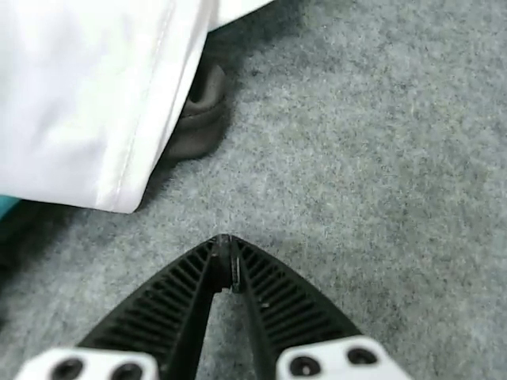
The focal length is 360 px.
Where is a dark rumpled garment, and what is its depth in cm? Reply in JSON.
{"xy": [199, 119], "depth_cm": 14.6}
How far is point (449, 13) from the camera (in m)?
0.188
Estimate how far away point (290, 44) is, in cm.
17.8
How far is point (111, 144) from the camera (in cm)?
13.6
